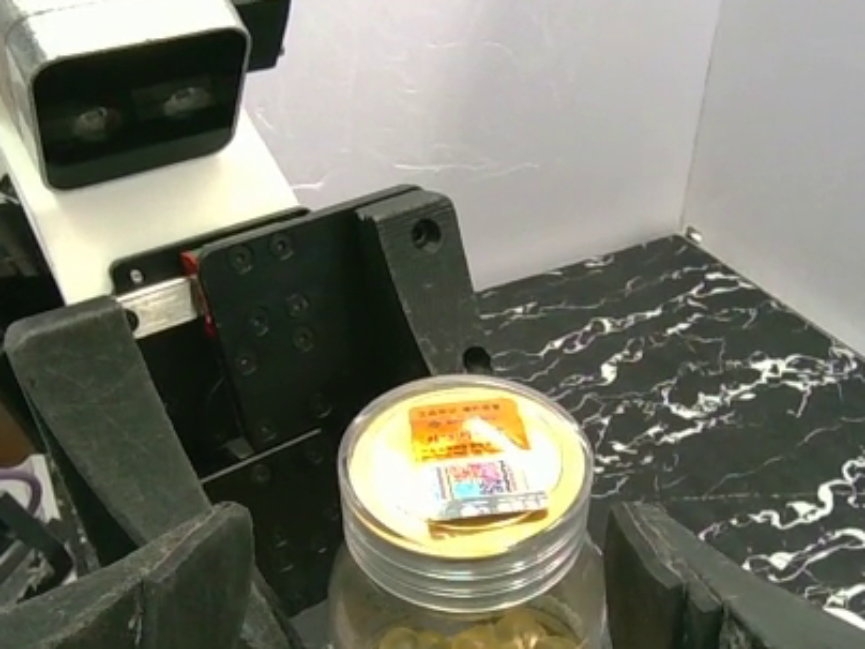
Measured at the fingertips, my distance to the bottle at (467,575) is 3.1 cm.
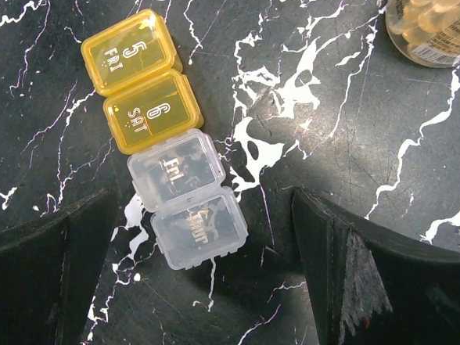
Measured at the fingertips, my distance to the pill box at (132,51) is 7.4 cm.
